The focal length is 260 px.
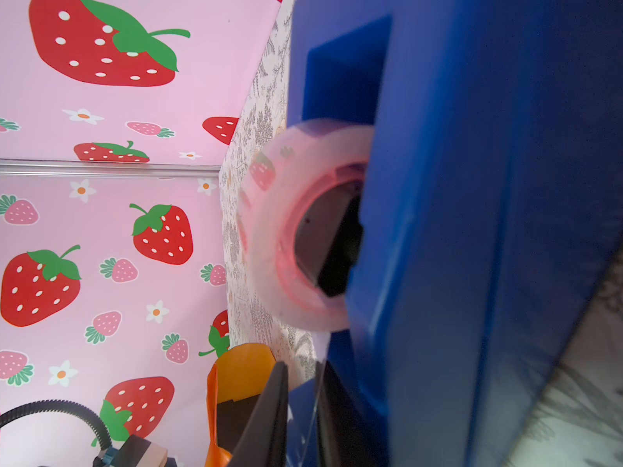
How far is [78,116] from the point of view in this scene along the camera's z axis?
50.3cm

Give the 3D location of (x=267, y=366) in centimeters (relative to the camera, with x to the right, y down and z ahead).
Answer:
(-6.2, 17.2, 36.4)

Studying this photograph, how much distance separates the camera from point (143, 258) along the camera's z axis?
785 mm

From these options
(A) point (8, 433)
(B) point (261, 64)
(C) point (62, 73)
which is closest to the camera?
(B) point (261, 64)

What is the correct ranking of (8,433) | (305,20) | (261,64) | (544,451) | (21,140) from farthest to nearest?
(8,433), (21,140), (261,64), (544,451), (305,20)

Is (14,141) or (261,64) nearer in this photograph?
(261,64)

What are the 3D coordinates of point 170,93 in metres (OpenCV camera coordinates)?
(-0.257, -0.237, 0.460)

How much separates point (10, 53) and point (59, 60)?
0.052 meters

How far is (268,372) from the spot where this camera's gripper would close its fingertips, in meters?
0.304

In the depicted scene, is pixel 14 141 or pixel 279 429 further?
pixel 14 141

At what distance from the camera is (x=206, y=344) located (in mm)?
852

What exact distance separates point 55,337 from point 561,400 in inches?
39.61

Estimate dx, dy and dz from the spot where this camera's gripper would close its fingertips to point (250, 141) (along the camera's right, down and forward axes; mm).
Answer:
(-94, -184, 312)

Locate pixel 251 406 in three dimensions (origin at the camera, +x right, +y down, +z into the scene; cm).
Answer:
(-8.2, 21.5, 35.1)

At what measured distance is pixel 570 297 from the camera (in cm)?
6.7

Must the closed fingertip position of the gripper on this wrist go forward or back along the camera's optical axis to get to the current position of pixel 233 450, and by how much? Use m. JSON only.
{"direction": "forward", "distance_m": 0.183}

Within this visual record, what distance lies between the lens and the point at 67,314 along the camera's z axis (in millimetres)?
701

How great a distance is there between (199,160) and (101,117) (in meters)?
0.294

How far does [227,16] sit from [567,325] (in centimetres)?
40.1

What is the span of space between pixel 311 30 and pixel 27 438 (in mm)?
1067

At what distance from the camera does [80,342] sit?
0.709 m

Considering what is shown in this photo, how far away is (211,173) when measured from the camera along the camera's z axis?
0.871 meters

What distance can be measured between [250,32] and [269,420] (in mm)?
409

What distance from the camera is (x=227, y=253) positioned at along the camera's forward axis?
0.748 meters

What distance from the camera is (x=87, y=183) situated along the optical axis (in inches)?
28.95

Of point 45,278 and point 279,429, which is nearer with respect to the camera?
point 279,429

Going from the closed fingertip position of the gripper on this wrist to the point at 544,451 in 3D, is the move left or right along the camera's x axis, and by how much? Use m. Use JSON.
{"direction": "right", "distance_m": 0.074}
